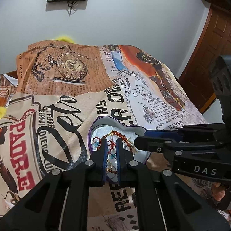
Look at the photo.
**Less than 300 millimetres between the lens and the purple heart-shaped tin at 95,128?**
yes

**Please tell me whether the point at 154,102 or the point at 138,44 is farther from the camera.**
the point at 138,44

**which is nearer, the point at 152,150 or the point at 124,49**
the point at 152,150

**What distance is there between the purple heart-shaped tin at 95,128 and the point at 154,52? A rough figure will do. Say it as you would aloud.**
one thousand six hundred thirty-two millimetres

